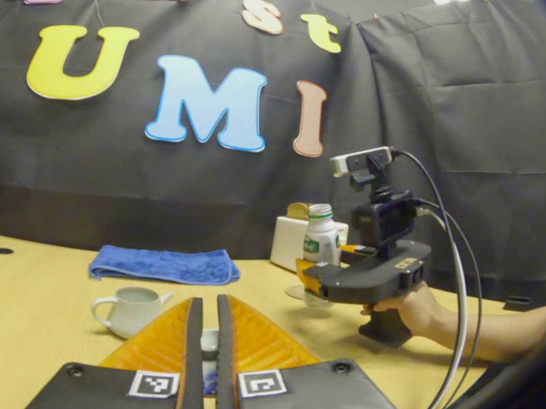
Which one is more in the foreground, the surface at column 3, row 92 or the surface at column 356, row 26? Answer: The surface at column 3, row 92 is closer.
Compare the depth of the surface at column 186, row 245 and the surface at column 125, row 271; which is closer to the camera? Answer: The surface at column 125, row 271.
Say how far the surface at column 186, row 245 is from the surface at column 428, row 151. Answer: About 0.929 metres apart.
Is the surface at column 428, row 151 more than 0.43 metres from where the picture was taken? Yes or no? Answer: yes
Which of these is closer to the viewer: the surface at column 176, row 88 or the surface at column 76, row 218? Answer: The surface at column 76, row 218 is closest.
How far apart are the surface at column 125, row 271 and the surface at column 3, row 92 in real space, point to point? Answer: 0.729 metres or so.
